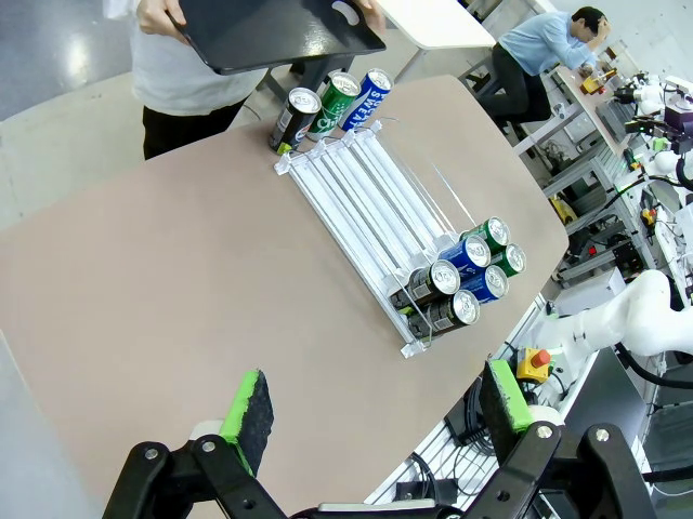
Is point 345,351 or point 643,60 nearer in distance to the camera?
point 345,351

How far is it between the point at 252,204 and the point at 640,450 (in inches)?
58.52

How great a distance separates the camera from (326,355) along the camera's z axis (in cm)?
55.4

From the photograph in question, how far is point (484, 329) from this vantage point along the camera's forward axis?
2.350 feet

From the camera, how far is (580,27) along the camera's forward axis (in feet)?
5.635

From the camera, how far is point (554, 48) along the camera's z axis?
1.893 meters

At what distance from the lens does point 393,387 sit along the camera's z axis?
0.585 meters

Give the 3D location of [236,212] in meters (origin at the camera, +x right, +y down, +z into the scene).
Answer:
(-0.163, -0.077, 0.566)

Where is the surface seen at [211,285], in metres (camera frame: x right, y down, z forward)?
(-0.183, 0.030, 0.513)

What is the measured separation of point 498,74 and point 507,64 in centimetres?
9.5

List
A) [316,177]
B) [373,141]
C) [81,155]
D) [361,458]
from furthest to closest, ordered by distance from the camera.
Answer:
[81,155]
[373,141]
[316,177]
[361,458]

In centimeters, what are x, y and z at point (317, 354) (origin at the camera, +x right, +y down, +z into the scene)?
(-4.1, 12.8, 54.9)

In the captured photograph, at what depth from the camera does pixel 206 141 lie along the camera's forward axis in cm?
58.1

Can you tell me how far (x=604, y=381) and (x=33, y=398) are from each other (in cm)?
137.8

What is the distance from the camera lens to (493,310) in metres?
0.745

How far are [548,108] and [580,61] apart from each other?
0.488m

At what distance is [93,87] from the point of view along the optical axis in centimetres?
136.9

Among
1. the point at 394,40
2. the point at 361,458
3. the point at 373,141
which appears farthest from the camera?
the point at 394,40

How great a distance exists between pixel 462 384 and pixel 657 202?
8.042 feet

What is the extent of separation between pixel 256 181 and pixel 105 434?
16.88 inches

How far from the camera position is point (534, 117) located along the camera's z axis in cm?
236.0

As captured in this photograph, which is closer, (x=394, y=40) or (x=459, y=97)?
(x=459, y=97)

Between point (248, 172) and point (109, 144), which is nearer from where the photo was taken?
point (248, 172)
